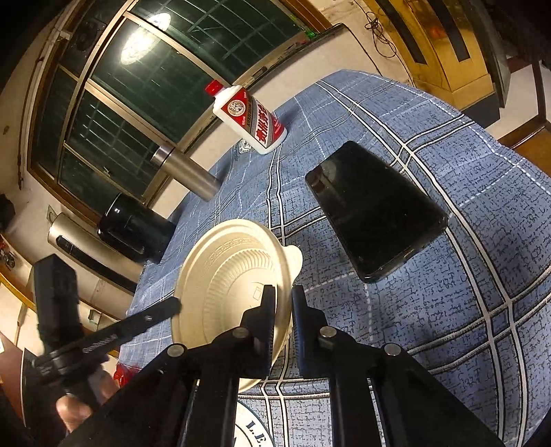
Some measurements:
**How much distance separates the camera from the black phone seen at (375, 210) in m? Leave out the unit.**
0.156

**From the camera, how far is the spot at (341, 224) in m? Leave out the unit.**
0.175

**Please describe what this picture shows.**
A black gripper is positioned near a cream bowl on a table covered with a blue patterned cloth, with a black phone, a red and white bottle and a metallic cylinder also on the table and a window behind.

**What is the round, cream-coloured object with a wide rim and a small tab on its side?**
A bowl.

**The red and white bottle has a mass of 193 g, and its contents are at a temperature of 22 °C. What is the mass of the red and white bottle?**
The mass of the red and white bottle is 193 g.

**What is the distance between the spot at (272, 118) and the black phone seen at (375, 210), measured point to point in m? Leave out the unit.**
0.314

**Give me the range from the camera to the spot at (225, 272). (Unit: m) Leave out the unit.**
0.188

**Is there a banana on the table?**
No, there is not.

